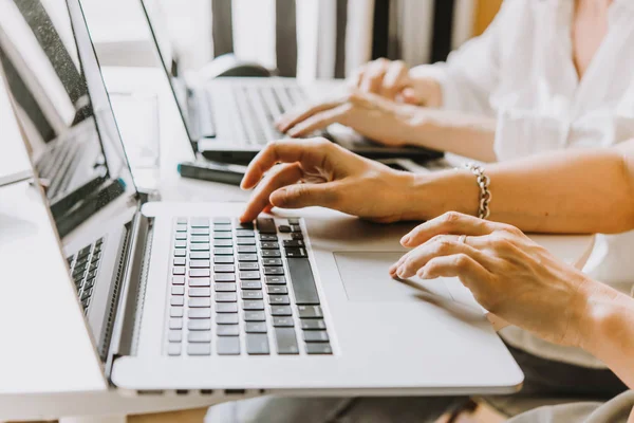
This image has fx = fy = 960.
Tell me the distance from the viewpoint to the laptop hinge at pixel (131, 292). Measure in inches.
Looks like 29.6 in.
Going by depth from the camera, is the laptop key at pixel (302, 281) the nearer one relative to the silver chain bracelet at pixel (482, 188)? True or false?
True.
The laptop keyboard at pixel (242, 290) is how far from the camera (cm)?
I'd say 76.9 cm.
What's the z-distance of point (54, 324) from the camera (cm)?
Roughly 73.4 cm from the viewpoint.
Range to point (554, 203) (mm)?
Its depth is about 916 mm.
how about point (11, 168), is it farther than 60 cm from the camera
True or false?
True.
